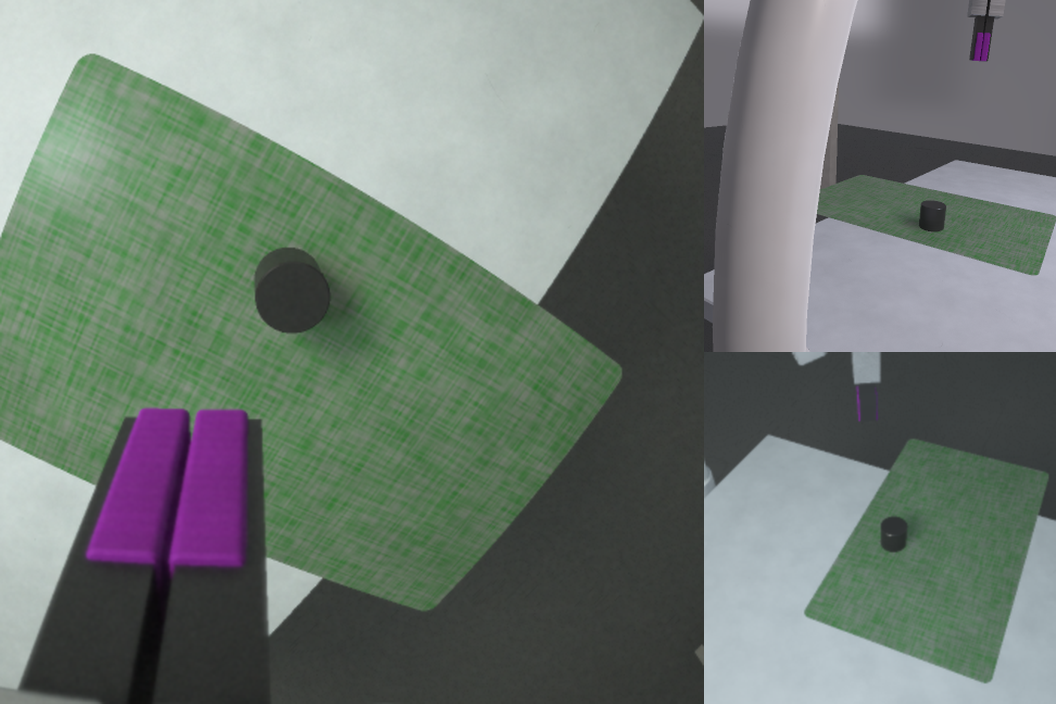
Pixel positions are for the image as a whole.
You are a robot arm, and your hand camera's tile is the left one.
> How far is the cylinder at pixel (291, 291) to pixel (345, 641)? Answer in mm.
Close to 1328 mm.
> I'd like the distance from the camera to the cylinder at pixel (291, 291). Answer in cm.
Approximately 35.3 cm.
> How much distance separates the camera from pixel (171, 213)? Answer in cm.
I'd say 36.4 cm.
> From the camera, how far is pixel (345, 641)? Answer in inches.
Around 55.5 in.
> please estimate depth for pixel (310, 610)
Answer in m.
Its depth is about 1.342 m.
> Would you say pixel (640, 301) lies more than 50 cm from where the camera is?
Yes
